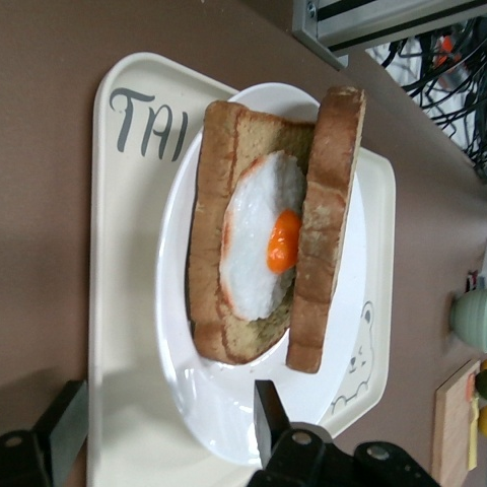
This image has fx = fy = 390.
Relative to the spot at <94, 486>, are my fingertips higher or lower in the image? higher
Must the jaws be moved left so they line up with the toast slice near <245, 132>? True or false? false
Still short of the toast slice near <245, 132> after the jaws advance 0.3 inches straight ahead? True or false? true
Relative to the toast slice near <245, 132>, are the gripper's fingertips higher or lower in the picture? lower
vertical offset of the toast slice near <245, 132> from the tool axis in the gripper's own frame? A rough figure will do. up: 4 inches
